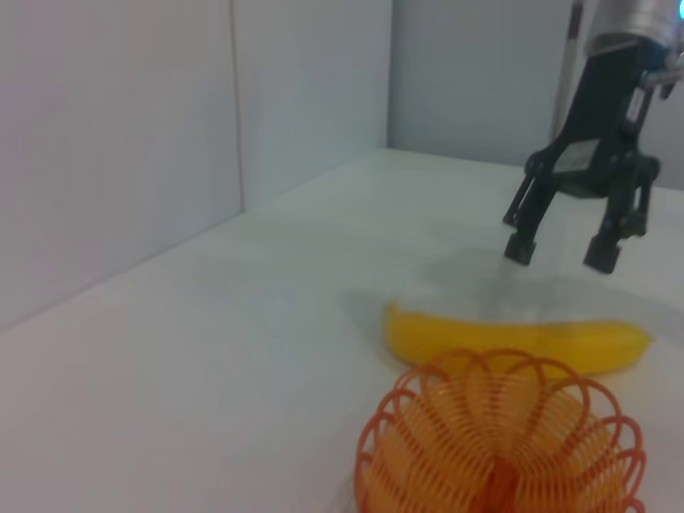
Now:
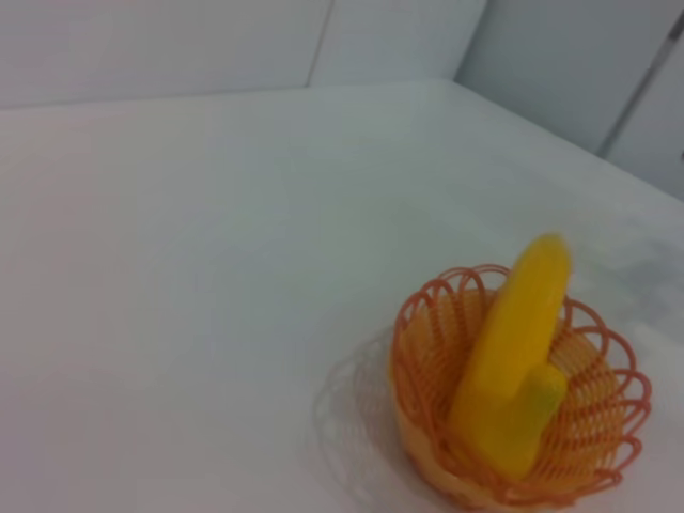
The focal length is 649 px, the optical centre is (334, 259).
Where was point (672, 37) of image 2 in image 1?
[572, 37]
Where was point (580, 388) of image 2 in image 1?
[577, 449]
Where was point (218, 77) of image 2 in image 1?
[149, 239]
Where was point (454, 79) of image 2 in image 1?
[386, 145]
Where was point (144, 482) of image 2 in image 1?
out of view
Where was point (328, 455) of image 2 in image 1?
out of view
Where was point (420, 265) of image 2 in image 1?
[390, 362]
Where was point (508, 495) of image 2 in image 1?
out of view
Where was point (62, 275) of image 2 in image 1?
out of view
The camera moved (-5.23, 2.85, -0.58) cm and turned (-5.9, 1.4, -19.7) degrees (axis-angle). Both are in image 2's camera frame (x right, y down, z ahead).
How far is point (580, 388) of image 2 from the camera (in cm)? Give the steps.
Same point in image 1: (577, 449)
Lens distortion: small
Without the rotation = (577, 449) rotated by (5.9, -1.4, 19.7) degrees = (488, 443)
Disparity in x = 488 - 580 = -92 px
Pixels from centre = 488 - 334 = 154 px
Depth = (focal length · move right - pixels from centre · move ahead) / disparity = (649 · (-5.23) - 154 · (-0.58)) / (-92) = (-3394.27 - (-89.32)) / (-92) = -3304.95 / (-92) = 35.9 cm
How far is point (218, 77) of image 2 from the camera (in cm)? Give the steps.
Same point in image 1: (149, 239)
Lens distortion: small
Without the rotation = (149, 239) rotated by (5.9, -1.4, 19.7) degrees = (159, 107)
Disparity in x = 159 - 218 = -59 px
Pixels from centre = 159 - 334 = -175 px
Depth = (focal length · move right - pixels from centre · move ahead) / disparity = (649 · (-5.23) - (-175) · (-0.58)) / (-59) = (-3394.27 - 101.5) / (-59) = -3495.77 / (-59) = 59.3 cm
